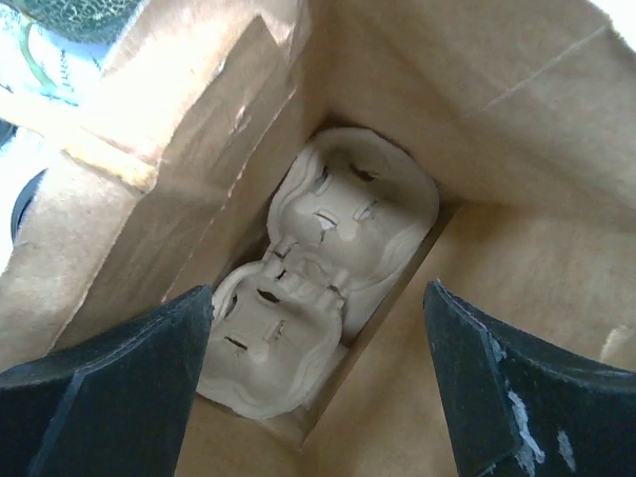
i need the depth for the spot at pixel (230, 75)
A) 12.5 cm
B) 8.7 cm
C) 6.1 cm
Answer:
B) 8.7 cm
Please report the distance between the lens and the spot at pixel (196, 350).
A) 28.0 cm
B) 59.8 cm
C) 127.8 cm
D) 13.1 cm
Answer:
D) 13.1 cm
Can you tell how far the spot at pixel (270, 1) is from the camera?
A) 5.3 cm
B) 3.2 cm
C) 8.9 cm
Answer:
C) 8.9 cm
